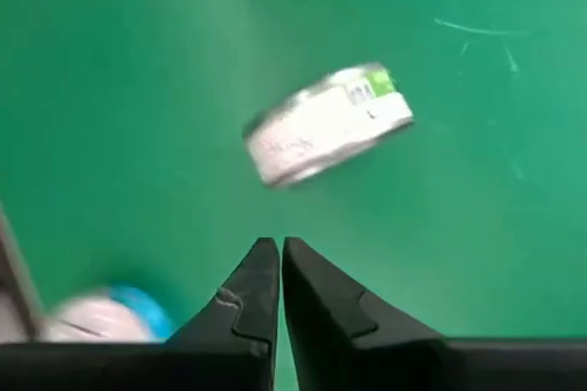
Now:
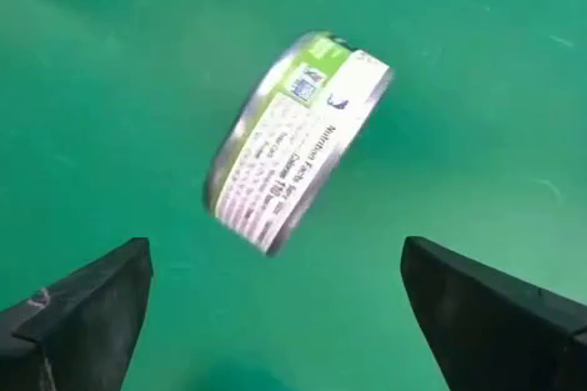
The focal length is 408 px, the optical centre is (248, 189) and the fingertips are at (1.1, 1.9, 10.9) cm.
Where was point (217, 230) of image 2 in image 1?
[239, 156]
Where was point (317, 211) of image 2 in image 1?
[323, 179]
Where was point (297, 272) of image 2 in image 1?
[275, 215]
